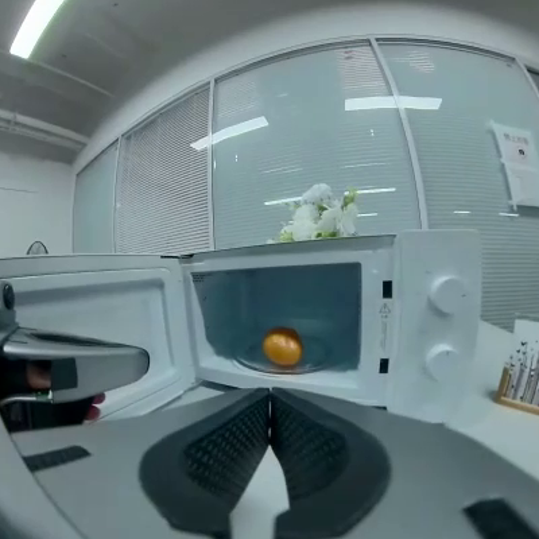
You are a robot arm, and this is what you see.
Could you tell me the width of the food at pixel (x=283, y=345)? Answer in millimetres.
The food at pixel (x=283, y=345): about 67 millimetres.
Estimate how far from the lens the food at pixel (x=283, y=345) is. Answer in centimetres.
About 32.5 centimetres from the camera.
